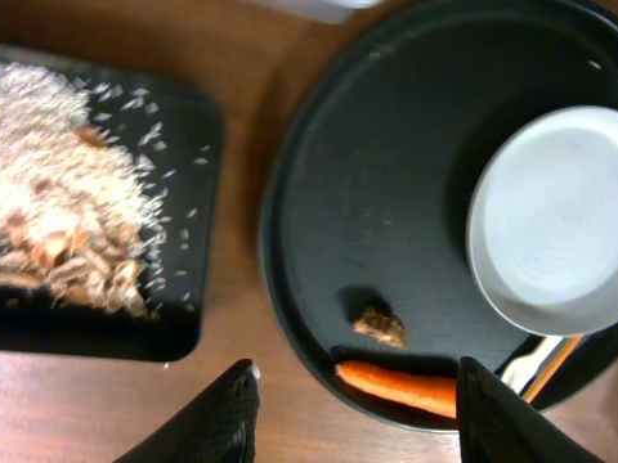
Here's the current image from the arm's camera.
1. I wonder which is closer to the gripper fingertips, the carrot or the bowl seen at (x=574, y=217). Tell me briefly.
The answer is the carrot.
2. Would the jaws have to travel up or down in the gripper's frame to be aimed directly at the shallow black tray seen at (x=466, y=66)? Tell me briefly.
Go up.
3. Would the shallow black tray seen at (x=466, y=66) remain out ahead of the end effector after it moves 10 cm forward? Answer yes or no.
Yes.
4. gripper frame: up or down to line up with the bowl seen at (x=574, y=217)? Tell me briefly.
Shift down.
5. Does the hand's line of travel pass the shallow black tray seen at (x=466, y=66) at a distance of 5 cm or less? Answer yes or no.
No.
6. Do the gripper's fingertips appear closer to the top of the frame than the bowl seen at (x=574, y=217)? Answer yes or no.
No.
